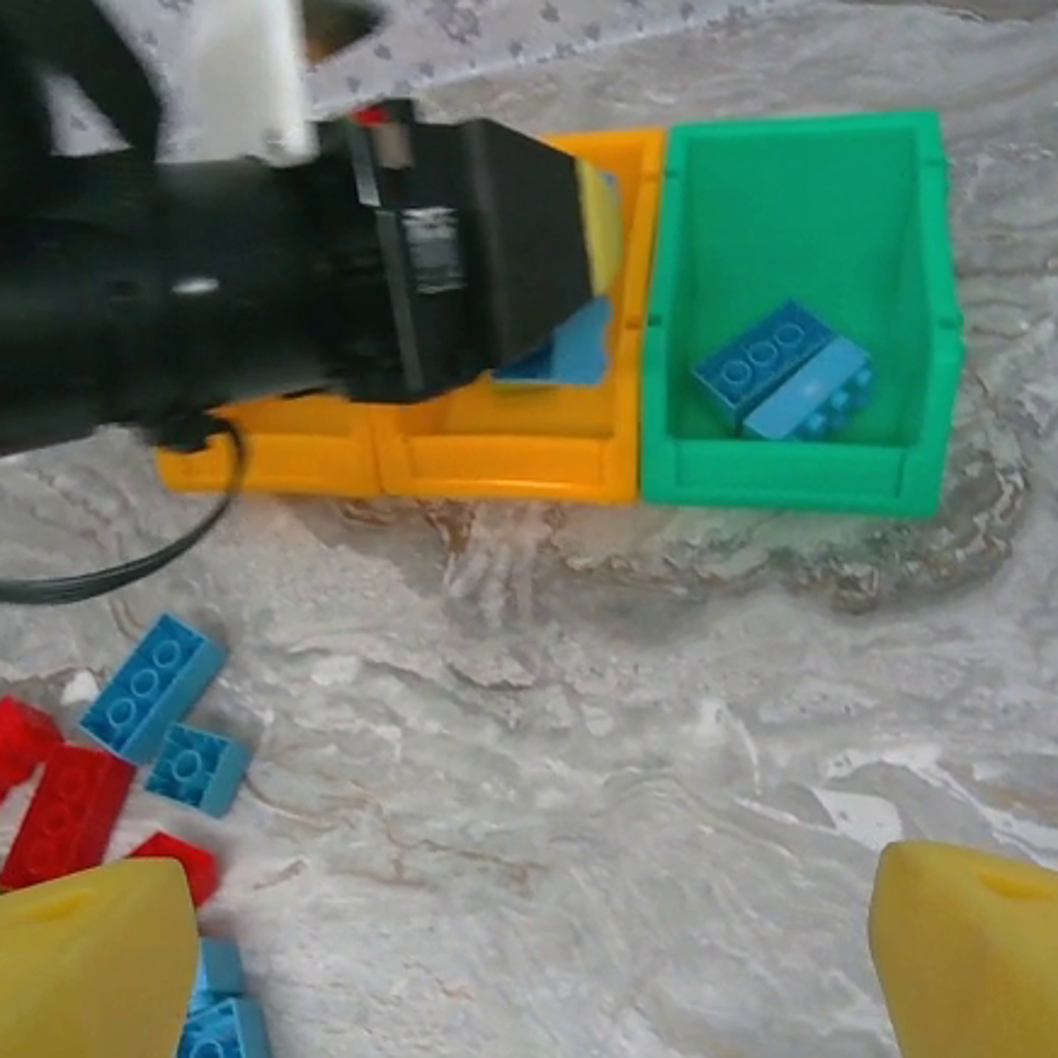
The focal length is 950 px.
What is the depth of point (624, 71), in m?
0.600
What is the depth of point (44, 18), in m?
0.155
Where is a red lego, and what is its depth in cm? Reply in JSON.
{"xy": [13, 738], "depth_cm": 42.5}
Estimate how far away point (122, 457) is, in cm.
53.2
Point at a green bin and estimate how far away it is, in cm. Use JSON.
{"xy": [821, 212], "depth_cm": 46.1}
